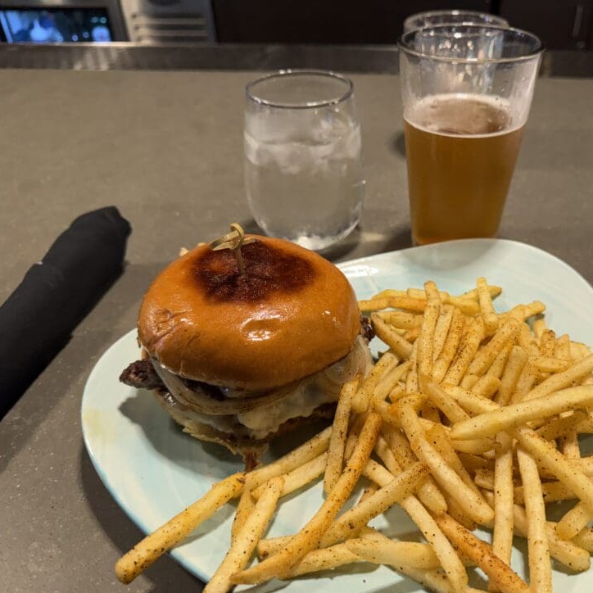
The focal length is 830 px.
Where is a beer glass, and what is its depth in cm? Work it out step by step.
Pixel: (463, 124)
Endpoints: (448, 239), (477, 24)
Apparent size = √((477 - 448)² + (239 - 24)²) = 217 px
Actual size ≈ 13.9 cm
Distance = focal length × actual size / apparent size = 830 × 13.9 / 217 = 53.2 cm
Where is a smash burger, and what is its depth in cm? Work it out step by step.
Pixel: (248, 342)
Endpoints: (123, 373), (367, 322)
Apparent size = √((367 - 123)² + (373 - 322)²) = 249 px
Actual size ≈ 12.3 cm
Distance = focal length × actual size / apparent size = 830 × 12.3 / 249 = 41.0 cm
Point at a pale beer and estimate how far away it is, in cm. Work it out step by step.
Pixel: (459, 165)
Endpoints: (448, 238), (468, 96)
Apparent size = √((468 - 448)² + (238 - 96)²) = 143 px
Actual size ≈ 9.3 cm
Distance = focal length × actual size / apparent size = 830 × 9.3 / 143 = 54.0 cm
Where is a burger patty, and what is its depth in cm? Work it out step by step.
Pixel: (154, 382)
Endpoints: (122, 382), (373, 335)
Apparent size = √((373 - 122)² + (382 - 335)²) = 255 px
Actual size ≈ 13.1 cm
Distance = focal length × actual size / apparent size = 830 × 13.1 / 255 = 42.6 cm
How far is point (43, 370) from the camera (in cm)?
48.4
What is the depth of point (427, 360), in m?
0.416
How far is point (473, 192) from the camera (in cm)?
54.0
